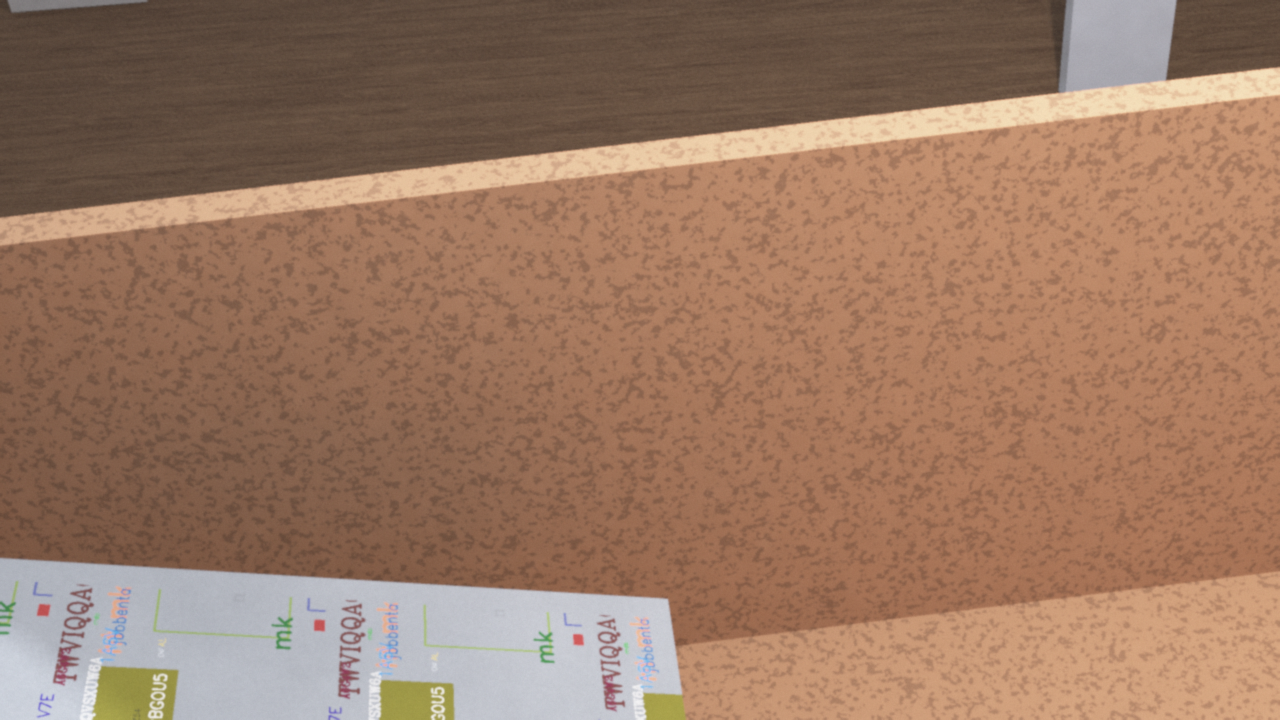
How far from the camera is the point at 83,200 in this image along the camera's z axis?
2.404 metres

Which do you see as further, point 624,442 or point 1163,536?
point 1163,536

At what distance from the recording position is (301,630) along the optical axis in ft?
1.220

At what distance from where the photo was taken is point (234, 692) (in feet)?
1.168

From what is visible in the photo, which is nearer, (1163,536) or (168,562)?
(168,562)

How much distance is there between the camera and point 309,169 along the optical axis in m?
2.419

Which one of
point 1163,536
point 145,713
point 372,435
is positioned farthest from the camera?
point 1163,536

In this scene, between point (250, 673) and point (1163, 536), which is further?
point (1163, 536)

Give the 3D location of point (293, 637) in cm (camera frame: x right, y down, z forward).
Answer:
(-7.4, 5.9, 37.0)

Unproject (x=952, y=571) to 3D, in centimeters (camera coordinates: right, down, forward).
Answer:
(9.0, 6.1, 50.1)

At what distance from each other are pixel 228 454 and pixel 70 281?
64 millimetres

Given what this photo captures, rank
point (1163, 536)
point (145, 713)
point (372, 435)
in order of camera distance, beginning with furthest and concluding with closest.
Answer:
1. point (1163, 536)
2. point (372, 435)
3. point (145, 713)

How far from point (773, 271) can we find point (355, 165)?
6.734 ft

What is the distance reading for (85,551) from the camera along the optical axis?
1.522ft

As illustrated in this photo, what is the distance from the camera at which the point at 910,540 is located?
491 mm

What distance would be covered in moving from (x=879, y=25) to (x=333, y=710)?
2353 millimetres

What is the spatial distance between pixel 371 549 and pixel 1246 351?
24.0cm

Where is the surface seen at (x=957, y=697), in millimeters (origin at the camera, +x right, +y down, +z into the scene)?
(89, 95, 488)

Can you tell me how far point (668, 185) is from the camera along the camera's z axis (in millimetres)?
407

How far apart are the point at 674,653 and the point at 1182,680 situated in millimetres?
176

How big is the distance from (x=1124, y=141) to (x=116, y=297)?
24.2 cm

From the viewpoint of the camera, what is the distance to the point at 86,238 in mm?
401

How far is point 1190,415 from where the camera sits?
470 millimetres
